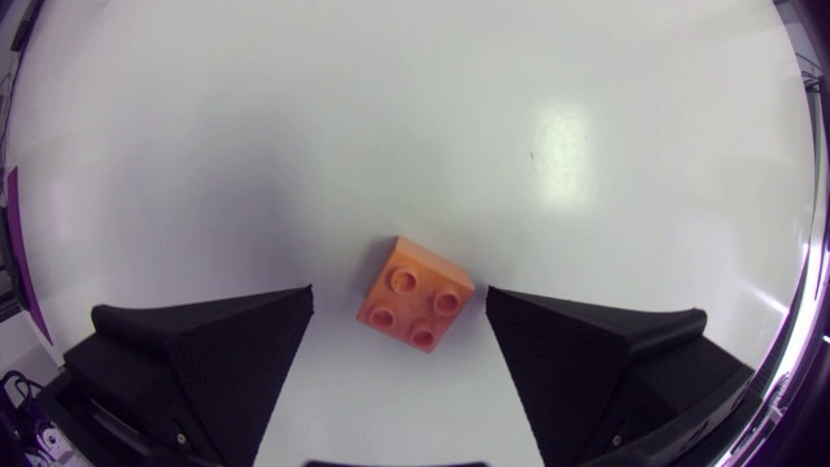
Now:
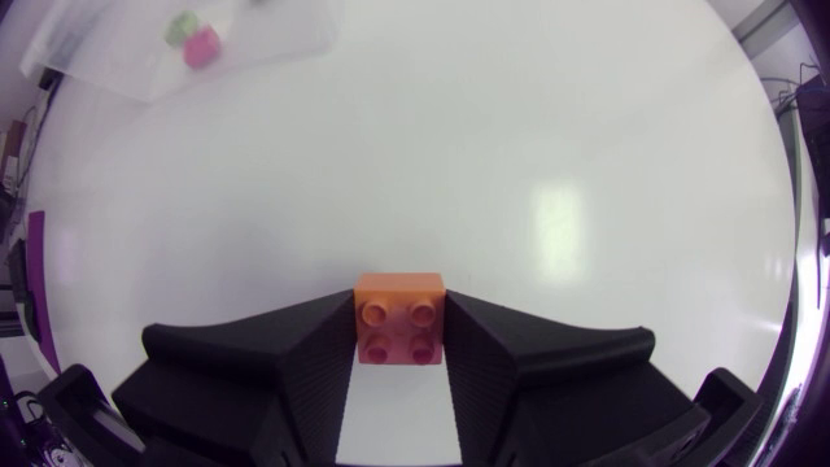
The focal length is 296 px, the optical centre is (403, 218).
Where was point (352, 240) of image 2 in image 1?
[349, 95]
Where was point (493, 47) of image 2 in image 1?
out of view
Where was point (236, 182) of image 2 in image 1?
[191, 46]
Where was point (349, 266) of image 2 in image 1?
[344, 134]
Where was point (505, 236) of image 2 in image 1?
[576, 103]
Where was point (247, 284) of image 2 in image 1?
[197, 181]
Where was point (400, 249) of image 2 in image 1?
[425, 106]
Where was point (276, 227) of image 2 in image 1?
[238, 91]
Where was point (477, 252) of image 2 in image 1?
[541, 119]
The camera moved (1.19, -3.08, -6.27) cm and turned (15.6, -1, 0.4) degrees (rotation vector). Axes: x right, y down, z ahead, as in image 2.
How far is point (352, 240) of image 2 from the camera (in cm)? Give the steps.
Same point in image 1: (349, 95)
Lens distortion: too large to triangulate
Estimated depth ≈ 17.8 cm
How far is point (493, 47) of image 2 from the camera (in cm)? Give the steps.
Same point in image 1: out of view, so can't triangulate
Estimated depth ≈ 19.0 cm
